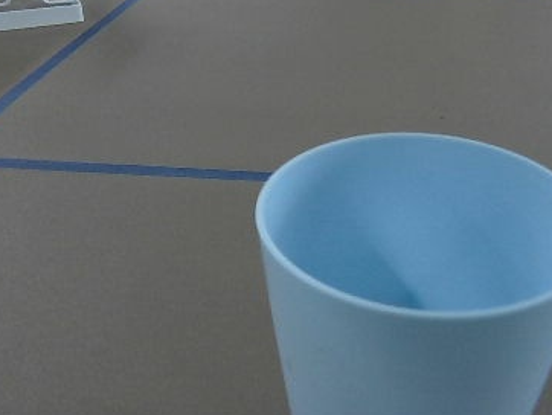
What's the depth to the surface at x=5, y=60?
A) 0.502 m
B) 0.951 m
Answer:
A
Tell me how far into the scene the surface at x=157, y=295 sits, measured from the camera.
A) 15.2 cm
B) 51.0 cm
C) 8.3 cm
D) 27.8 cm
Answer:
D
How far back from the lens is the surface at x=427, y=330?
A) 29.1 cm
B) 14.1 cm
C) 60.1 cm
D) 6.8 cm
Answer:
B
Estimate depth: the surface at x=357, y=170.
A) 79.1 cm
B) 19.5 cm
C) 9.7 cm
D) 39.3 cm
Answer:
B
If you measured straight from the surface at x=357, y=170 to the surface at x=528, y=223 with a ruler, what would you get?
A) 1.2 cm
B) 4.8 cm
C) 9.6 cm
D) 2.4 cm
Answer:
B
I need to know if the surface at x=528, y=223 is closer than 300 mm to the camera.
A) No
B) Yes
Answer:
B
